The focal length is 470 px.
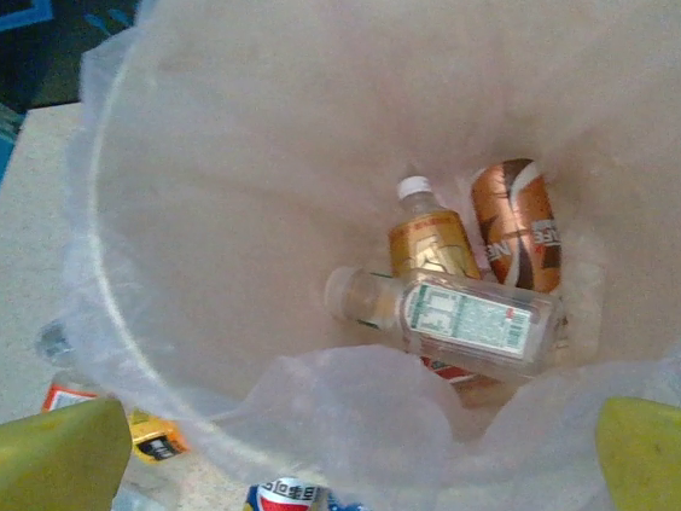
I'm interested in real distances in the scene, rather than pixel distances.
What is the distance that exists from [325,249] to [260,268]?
8.4cm

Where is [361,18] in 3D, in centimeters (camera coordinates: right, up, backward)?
(1.2, 13.9, -27.4)

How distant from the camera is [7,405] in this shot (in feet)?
1.90

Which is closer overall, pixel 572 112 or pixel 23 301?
pixel 572 112

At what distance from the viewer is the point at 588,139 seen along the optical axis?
0.951ft

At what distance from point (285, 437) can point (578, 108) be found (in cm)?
26.3

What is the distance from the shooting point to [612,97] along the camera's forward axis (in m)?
0.25

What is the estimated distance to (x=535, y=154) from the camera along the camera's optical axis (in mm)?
367

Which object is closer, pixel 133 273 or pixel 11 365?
pixel 133 273

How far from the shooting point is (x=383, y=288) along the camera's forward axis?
13.29 inches

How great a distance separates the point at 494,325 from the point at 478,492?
0.19m

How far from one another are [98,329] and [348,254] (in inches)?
9.37

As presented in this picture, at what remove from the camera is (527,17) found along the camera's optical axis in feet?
0.86

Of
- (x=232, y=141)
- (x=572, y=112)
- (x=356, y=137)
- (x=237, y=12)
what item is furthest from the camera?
(x=356, y=137)

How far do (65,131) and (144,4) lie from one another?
60.0 centimetres

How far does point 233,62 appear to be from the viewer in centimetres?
24.9

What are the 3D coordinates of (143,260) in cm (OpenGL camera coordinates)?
(-7.6, -0.2, -18.4)

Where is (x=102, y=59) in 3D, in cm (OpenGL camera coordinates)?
(-10.1, 8.3, -19.9)

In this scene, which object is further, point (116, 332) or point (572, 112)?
point (572, 112)

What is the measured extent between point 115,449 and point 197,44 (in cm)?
19.8

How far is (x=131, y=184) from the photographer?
0.20 metres

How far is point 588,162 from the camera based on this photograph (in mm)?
306

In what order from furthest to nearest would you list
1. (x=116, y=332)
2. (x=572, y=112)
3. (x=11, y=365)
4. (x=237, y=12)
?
(x=11, y=365), (x=572, y=112), (x=237, y=12), (x=116, y=332)
